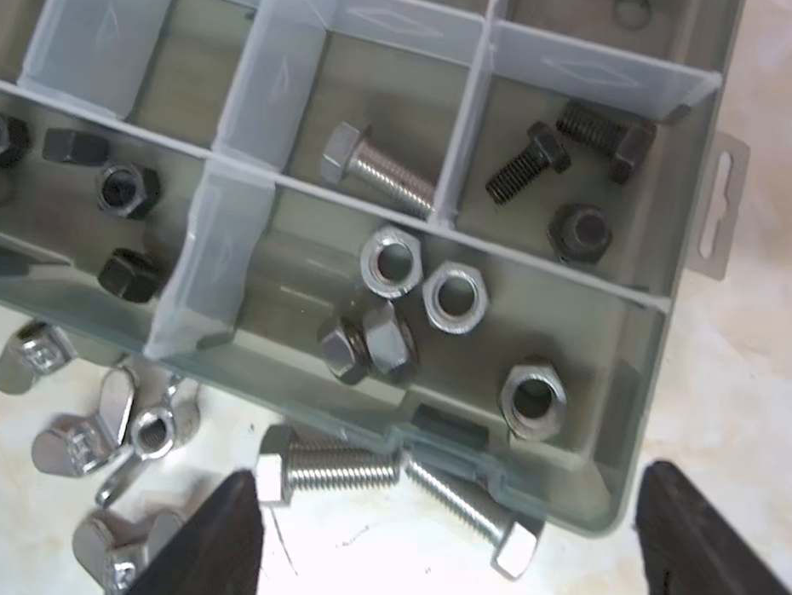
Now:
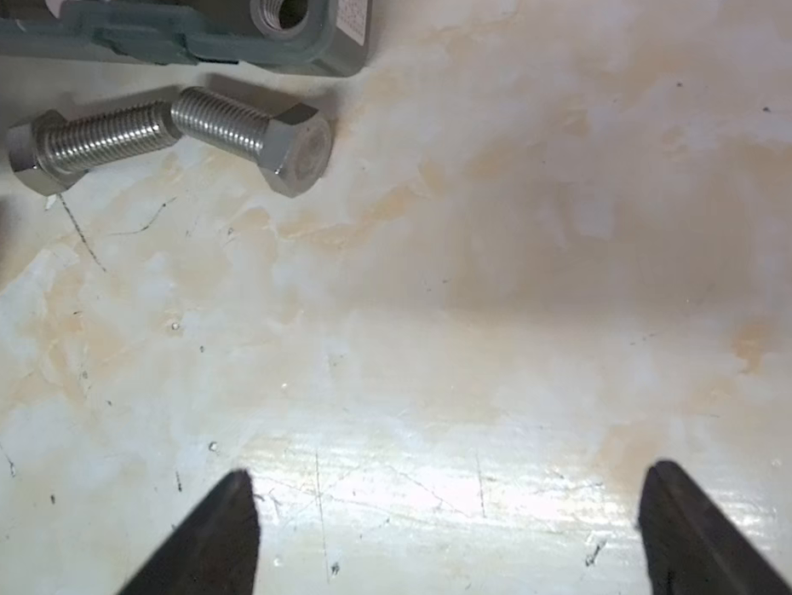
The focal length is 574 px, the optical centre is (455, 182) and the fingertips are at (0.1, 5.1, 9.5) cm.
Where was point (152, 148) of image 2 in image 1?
[376, 485]
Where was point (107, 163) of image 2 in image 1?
[331, 488]
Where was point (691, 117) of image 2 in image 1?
out of view
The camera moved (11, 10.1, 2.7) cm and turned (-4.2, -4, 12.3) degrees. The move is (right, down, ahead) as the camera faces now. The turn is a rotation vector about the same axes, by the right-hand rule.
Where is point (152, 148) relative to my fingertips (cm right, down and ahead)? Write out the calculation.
In image 1: (376, 485)
Lens distortion: small
Without the rotation = (376, 485) rotated by (4.2, 4, -12.3) degrees = (478, 438)
Disparity in x = 478 - 152 = 326 px
Pixels from centre = 478 - 455 = 23 px
Depth = (focal length * move right - pixels from centre * move ahead) / disparity = (574 * 11 - 23 * 2.7) / 326 = (6314 - 62.1) / 326 = 6251.9 / 326 = 19.2 cm
Right of the camera = (x - centre x) * depth / focal length = (152 - 455) * 19.2 / 574 = -10.1 cm
Down from the camera = (y - centre y) * depth / focal length = (148 - 182) * 19.2 / 574 = -1.1 cm
Offset = (right, down, depth) - fingertips = (-10.1, -1.1, 19.2) - (0.1, 5.1, 9.5) = (-10.2, -6.2, 9.7) cm
Is that point where the fingertips would close? no
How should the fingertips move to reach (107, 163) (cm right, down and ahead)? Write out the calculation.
In image 1: (331, 488)
Lens distortion: small
Without the rotation = (331, 488) rotated by (4.2, 4, -12.3) degrees = (436, 448)
Disparity in x = 436 - 107 = 329 px
Pixels from centre = 436 - 455 = -19 px
Depth = (focal length * move right - pixels from centre * move ahead) / disparity = (574 * 11 - (-19) * 2.7) / 329 = (6314 - (-51.3)) / 329 = 6365.3 / 329 = 19.3 cm
Right of the camera = (x - centre x) * depth / focal length = (107 - 455) * 19.3 / 574 = -11.7 cm
Down from the camera = (y - centre y) * depth / focal length = (163 - 182) * 19.3 / 574 = -0.6 cm
Offset = (right, down, depth) - fingertips = (-11.7, -0.6, 19.3) - (0.1, 5.1, 9.5) = (-11.8, -5.7, 9.8) cm
Is that point where the fingertips would close? no
